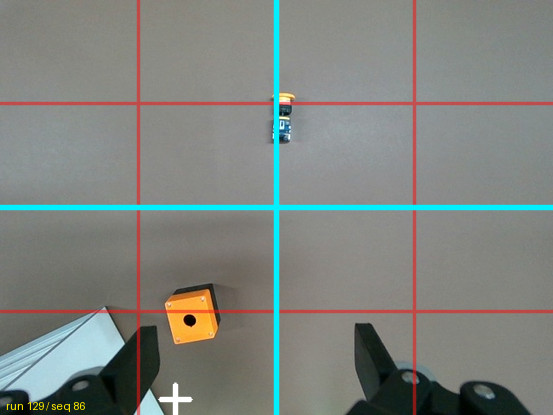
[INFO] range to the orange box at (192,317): 22.7 in
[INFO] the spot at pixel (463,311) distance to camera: 24.5 in
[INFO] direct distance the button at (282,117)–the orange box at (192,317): 14.7 in
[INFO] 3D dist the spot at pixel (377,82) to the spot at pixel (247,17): 9.7 in
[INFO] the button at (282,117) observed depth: 21.6 in
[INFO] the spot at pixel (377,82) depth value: 22.5 in
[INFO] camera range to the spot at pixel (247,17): 22.0 in
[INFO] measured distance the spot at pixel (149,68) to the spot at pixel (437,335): 28.1 in
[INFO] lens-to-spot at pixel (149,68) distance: 22.5 in
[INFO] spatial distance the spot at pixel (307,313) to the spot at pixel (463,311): 11.5 in
